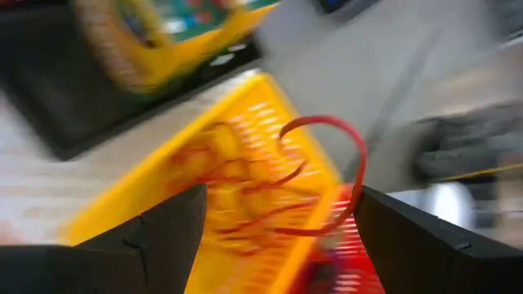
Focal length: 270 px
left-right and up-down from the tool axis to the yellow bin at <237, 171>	2.9 cm left; 4.0 cm down
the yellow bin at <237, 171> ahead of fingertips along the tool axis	10.6 cm
